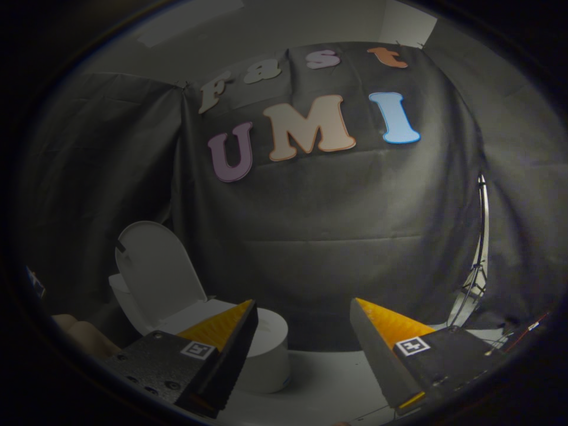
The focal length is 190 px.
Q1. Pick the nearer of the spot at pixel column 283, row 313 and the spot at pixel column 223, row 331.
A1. The spot at pixel column 223, row 331

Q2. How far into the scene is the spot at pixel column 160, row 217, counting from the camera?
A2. Roughly 0.623 meters

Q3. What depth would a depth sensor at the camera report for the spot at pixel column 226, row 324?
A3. Roughly 0.095 meters

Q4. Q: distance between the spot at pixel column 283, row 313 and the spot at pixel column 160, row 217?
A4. Roughly 0.593 meters

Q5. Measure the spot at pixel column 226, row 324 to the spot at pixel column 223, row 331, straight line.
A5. Roughly 0.008 meters

